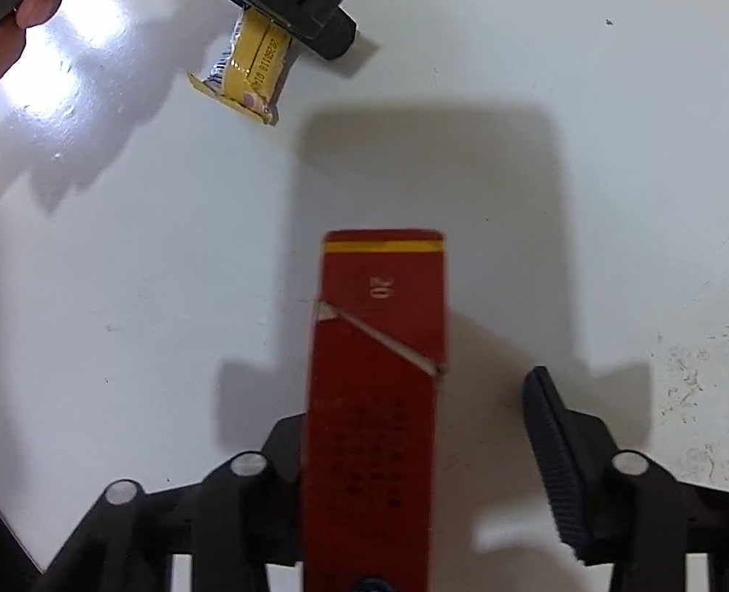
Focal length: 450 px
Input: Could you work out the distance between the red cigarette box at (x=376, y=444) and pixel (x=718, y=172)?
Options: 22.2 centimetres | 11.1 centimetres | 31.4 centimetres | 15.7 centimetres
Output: 15.7 centimetres
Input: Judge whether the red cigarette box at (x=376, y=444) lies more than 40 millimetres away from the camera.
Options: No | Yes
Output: Yes
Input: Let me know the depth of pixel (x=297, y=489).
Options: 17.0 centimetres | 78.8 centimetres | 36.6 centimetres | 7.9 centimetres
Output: 7.9 centimetres
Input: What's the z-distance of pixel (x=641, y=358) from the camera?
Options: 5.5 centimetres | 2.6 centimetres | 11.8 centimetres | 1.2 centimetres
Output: 11.8 centimetres
